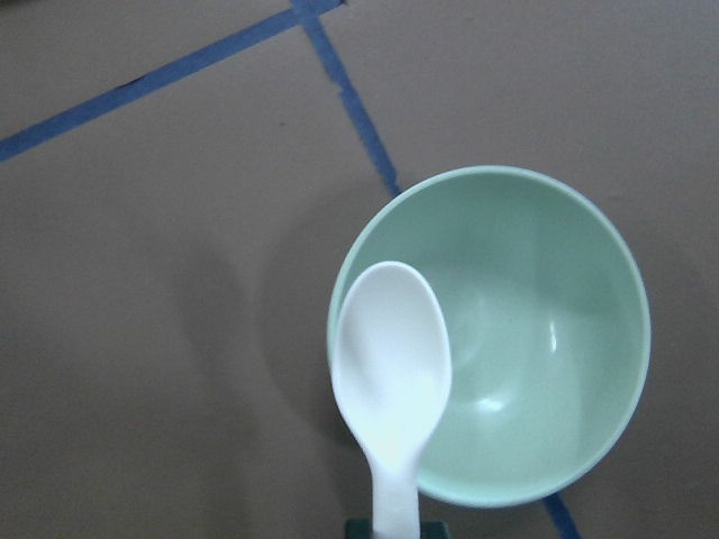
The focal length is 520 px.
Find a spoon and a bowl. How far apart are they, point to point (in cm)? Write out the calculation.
Spoon: at (393, 409), depth ≈ 15.7 cm
Bowl: at (533, 275), depth ≈ 25.3 cm
Offset across the image ≈ 8.4 cm
Depth offset = 25.3 − 15.7 = 9.6 cm
Distance = √(offset across the image² + depth offset²) = √(8.4² + 9.6²) = 12.8 cm
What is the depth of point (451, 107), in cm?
27.7
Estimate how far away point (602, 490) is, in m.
0.266
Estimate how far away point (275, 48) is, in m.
0.271
